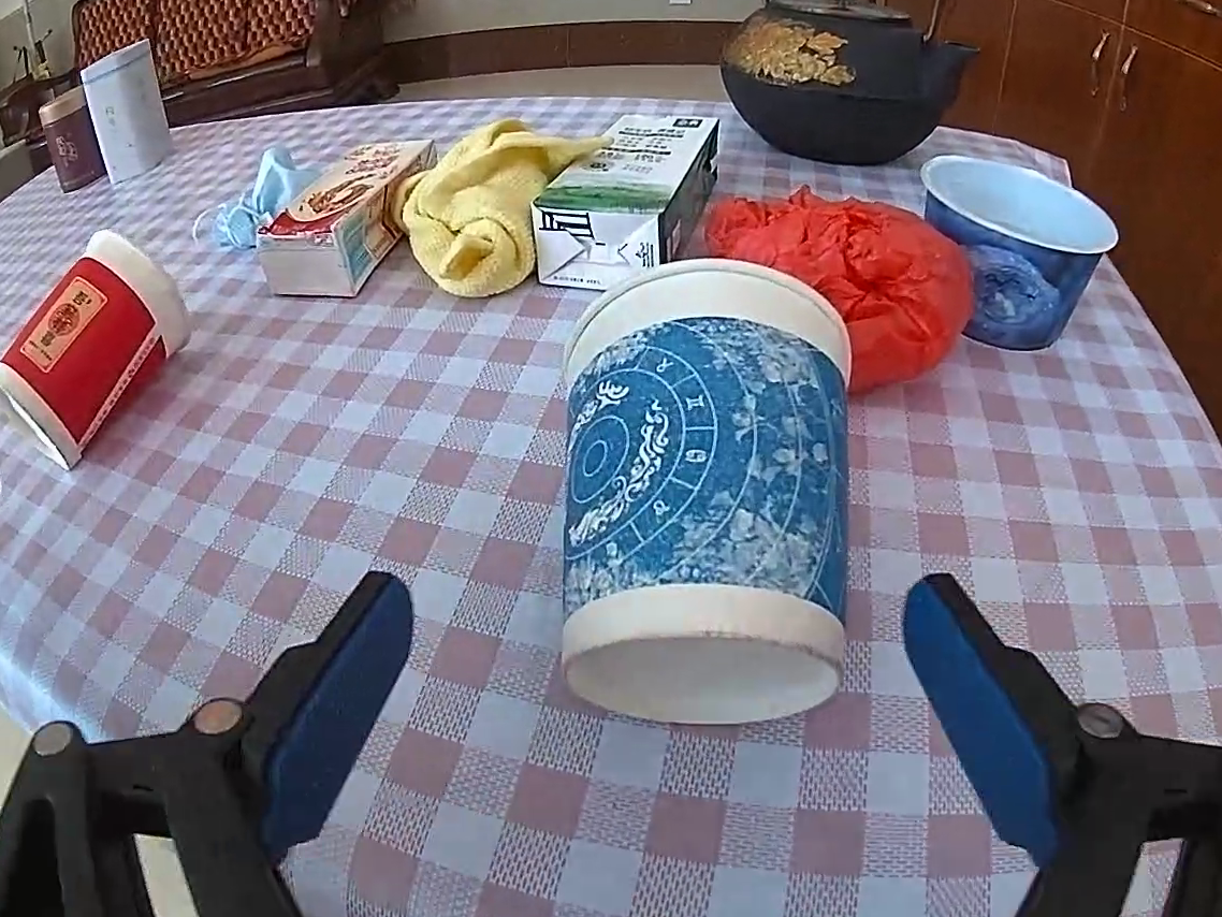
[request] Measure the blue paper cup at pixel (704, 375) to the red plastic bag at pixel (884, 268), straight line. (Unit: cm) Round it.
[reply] 10 cm.
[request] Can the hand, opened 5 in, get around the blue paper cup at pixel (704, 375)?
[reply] Yes.
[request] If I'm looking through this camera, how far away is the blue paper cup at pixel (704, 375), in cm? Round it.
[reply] 13 cm.
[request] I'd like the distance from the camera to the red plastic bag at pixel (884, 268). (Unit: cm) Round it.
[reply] 19 cm.
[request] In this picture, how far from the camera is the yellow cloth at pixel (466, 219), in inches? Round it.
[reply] 10 in.
